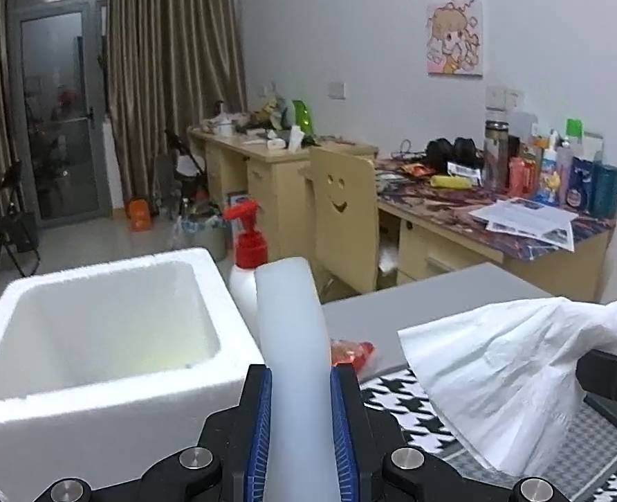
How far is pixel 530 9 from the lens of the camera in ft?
3.546

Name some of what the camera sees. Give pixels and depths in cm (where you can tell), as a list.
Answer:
- white foam strip (299, 392): 11.9 cm
- white styrofoam box (102, 373)

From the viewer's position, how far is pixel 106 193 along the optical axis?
349.9 centimetres

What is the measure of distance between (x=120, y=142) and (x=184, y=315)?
11.334ft

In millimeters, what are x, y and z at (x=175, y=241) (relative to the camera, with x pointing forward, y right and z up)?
(2639, -851, 60)

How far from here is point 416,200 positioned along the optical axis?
1.089 metres

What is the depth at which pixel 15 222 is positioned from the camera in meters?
2.540

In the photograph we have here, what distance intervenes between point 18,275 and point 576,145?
313.5 centimetres

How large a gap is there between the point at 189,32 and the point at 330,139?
6.519 ft

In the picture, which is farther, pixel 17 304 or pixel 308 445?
pixel 17 304

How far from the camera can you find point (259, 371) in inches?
4.52

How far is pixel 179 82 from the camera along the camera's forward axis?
3366 mm

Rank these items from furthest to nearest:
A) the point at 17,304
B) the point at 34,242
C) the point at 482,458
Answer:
the point at 34,242 > the point at 17,304 > the point at 482,458

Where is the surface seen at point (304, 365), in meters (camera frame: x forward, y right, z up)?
(0.124, -0.001, -0.034)

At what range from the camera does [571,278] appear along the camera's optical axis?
37.27 inches

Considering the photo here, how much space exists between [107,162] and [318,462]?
386.9 centimetres

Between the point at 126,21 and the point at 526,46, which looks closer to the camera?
the point at 526,46

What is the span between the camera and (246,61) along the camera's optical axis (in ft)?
11.269
